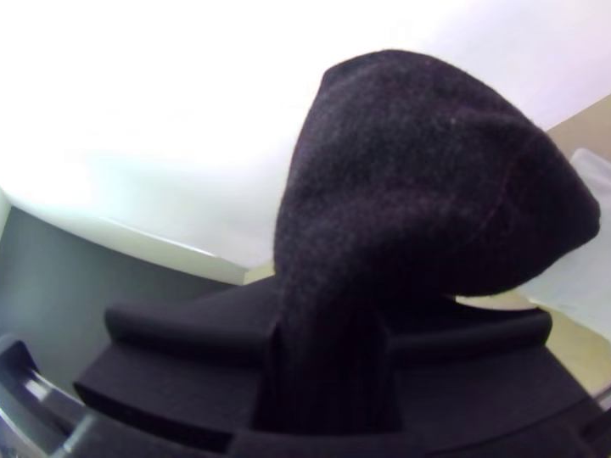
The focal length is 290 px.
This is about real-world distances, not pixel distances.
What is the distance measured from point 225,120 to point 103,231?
1109 mm

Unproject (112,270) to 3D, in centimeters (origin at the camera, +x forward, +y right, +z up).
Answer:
(145.0, -114.9, -27.7)

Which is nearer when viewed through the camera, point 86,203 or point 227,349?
point 227,349

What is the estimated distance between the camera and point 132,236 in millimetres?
1173

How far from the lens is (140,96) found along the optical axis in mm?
438

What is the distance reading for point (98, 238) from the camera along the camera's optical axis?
1310 mm

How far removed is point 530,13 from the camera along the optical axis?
0.224 metres

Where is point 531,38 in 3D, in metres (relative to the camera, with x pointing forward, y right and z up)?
(0.258, 0.328, 0.269)

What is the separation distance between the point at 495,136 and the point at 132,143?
2.296 ft

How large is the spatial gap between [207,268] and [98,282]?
710mm

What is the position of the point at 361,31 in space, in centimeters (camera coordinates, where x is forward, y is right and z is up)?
(31.8, 7.1, 26.1)

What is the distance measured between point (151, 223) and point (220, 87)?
749 millimetres

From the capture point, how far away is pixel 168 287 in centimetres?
164.4

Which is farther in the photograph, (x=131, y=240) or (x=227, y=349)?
(x=131, y=240)

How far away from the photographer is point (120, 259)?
149.7cm

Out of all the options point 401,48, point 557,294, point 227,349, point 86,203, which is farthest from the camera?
point 86,203

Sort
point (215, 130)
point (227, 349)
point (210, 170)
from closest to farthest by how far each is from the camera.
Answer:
point (227, 349), point (215, 130), point (210, 170)

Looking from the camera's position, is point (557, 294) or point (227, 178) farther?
point (227, 178)

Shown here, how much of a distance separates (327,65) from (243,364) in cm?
42.5

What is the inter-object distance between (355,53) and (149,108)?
1.276 ft

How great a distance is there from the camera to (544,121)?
391 millimetres

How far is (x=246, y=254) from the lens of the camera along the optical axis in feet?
3.879

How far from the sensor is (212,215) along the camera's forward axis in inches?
34.63
